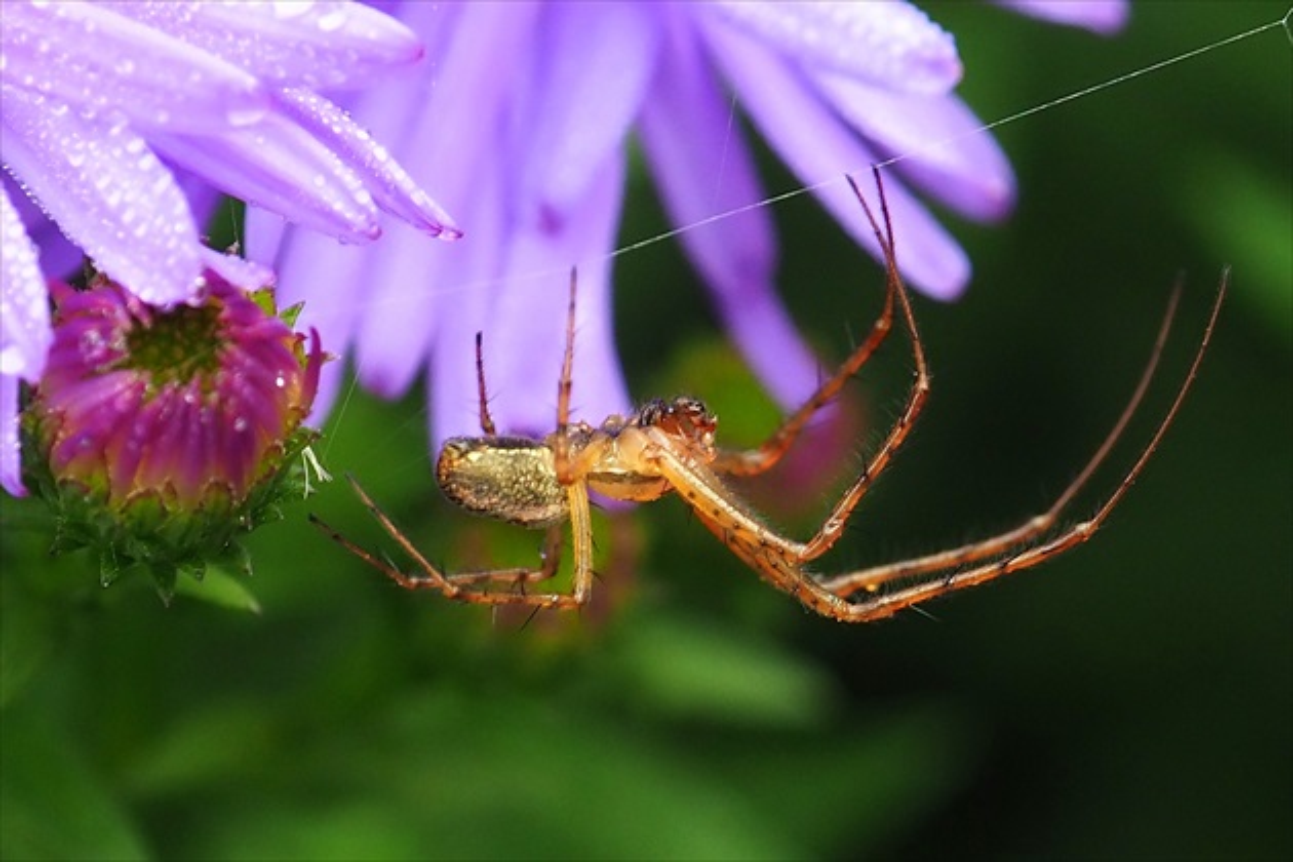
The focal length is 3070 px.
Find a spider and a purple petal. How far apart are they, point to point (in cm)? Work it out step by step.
Spider: at (698, 479), depth ≈ 10.5 cm
Purple petal: at (735, 237), depth ≈ 10.9 cm
Gap in the image plane ≈ 0.9 cm
Depth gap = 10.9 - 10.5 = 0.4 cm
Straight-line distance = sqrt(gap in the image plane^2 + depth gap^2) = sqrt(0.9^2 + 0.4^2) = 1.0 cm
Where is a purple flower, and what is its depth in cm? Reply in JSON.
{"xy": [167, 417], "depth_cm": 8.8}
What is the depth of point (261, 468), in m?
0.090
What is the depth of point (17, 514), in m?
0.095
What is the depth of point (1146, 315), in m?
0.142
